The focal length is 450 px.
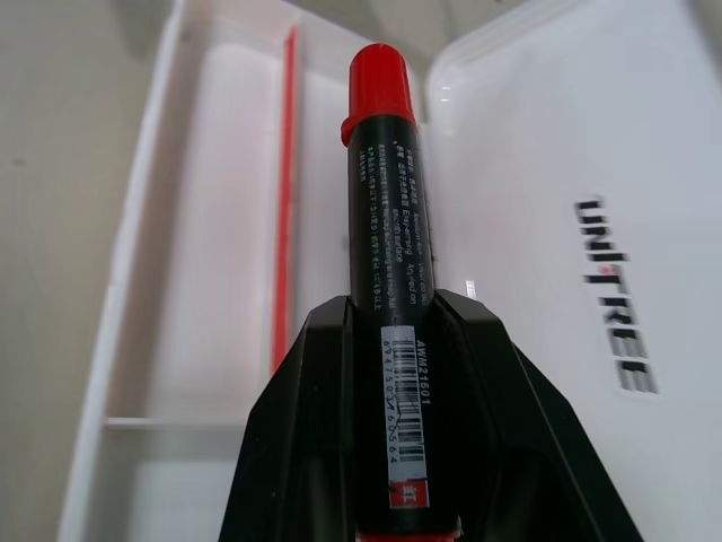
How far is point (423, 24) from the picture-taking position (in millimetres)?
220

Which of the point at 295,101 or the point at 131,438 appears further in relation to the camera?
the point at 295,101

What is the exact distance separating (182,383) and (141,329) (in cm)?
1.7

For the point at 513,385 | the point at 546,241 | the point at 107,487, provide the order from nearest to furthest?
the point at 513,385 < the point at 107,487 < the point at 546,241

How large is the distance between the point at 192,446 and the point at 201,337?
2.7cm

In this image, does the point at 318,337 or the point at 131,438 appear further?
the point at 131,438

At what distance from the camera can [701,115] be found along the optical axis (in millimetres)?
111

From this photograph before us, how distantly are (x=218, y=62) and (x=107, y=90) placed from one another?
1.44 inches

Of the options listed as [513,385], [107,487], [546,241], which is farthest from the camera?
[546,241]

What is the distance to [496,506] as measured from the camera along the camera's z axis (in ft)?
0.197

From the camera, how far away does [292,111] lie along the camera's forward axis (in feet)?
0.495

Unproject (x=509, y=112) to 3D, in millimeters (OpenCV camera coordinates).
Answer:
(51, -53, 148)

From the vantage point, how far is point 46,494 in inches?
3.58

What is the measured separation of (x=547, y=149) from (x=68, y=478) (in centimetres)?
15.0

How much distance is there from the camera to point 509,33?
0.154 meters

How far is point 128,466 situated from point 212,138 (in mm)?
94

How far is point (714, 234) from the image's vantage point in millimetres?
103

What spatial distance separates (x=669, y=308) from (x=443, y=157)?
8.4cm

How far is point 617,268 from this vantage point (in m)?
0.115

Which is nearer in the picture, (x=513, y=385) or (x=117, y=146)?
(x=513, y=385)

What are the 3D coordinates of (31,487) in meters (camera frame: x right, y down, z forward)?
(-0.067, 0.045, 0.091)

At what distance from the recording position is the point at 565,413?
6.1cm

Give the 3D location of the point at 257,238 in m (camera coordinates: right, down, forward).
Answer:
(-0.029, -0.009, 0.133)
